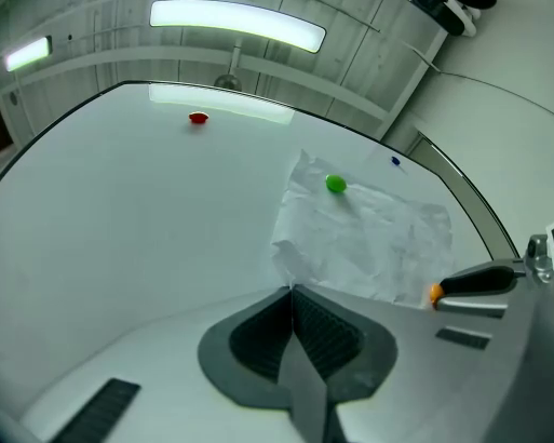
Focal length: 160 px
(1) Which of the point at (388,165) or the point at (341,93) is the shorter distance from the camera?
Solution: the point at (388,165)
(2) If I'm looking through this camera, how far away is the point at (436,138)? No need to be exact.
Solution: 898 millimetres
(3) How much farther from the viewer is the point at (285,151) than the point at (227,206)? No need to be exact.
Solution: 80 millimetres
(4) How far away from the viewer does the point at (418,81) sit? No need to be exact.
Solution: 898 millimetres
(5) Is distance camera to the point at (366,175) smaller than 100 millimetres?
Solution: no
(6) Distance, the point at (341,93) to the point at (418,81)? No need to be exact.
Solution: 857 millimetres
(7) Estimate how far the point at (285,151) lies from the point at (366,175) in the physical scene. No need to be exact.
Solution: 147 millimetres
